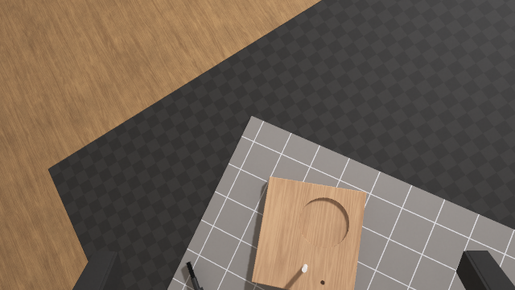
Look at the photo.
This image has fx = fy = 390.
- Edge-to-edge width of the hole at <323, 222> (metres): 0.05
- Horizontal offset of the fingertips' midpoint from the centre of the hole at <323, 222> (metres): 0.02
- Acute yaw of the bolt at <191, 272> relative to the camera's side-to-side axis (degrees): 68
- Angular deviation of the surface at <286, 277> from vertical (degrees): 90
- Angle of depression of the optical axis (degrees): 76
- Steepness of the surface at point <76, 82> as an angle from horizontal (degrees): 0
